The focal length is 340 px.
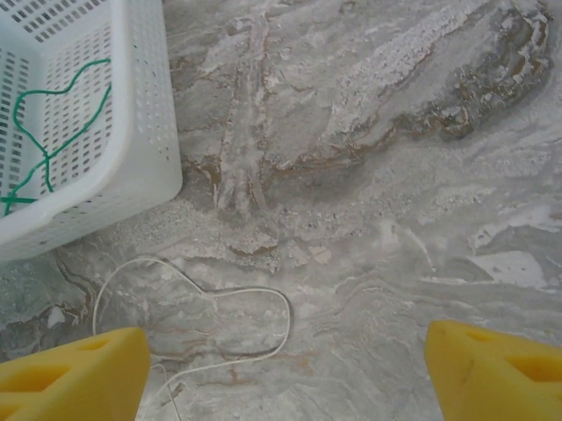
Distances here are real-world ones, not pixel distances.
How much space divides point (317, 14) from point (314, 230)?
190 mm

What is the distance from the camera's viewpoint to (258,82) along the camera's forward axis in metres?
0.30

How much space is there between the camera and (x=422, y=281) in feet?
0.67

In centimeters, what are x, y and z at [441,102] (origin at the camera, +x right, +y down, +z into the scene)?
(10.7, -7.3, 23.0)

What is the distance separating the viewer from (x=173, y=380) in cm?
24.8

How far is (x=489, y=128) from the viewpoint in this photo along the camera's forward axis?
213mm

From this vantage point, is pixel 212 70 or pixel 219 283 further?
pixel 212 70

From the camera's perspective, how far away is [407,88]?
0.24m

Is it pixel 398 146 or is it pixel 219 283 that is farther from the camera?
pixel 219 283

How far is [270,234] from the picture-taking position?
0.25 metres

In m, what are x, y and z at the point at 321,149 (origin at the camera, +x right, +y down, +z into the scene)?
(0.029, -0.046, 0.254)

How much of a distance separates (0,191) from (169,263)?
213 mm

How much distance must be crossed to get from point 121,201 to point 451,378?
0.23 m

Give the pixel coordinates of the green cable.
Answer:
(47, 157)

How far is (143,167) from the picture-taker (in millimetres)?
228

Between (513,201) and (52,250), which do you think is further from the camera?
(52,250)

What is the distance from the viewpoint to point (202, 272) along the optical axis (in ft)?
0.87

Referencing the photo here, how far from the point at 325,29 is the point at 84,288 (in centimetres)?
30.8
